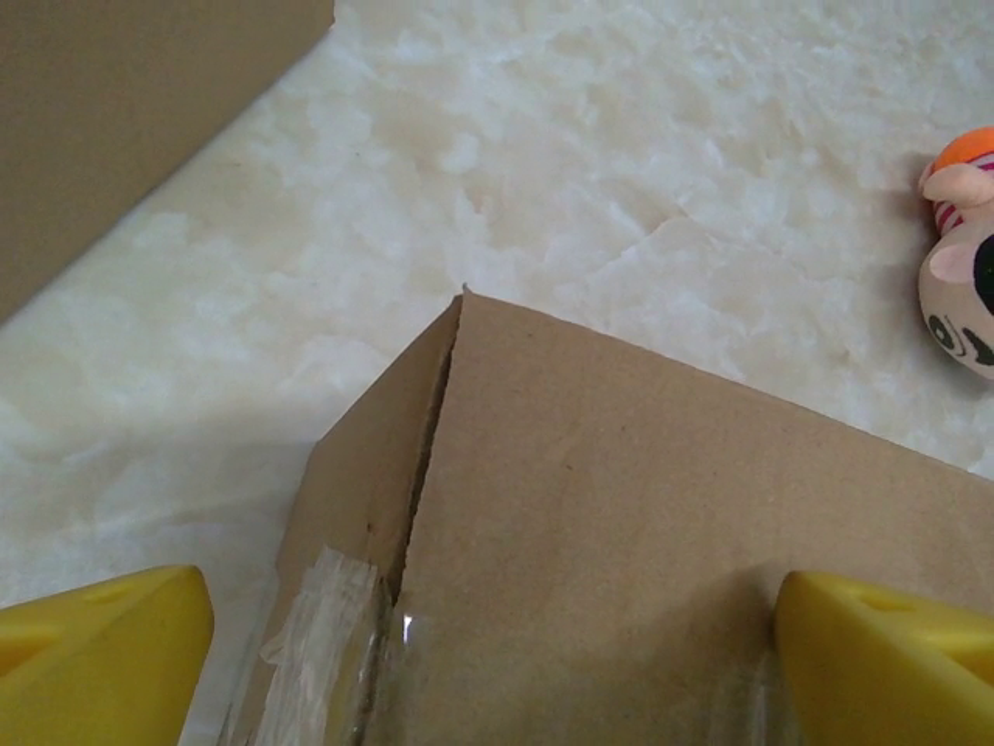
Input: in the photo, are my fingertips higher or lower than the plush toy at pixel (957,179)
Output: lower
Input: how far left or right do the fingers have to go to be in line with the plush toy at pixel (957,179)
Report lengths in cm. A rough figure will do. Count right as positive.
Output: +28
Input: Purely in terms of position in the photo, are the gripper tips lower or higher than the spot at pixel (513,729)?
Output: higher
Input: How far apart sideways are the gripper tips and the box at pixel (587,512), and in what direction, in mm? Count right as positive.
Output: +14
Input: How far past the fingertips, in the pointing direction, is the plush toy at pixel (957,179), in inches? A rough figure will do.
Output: 12
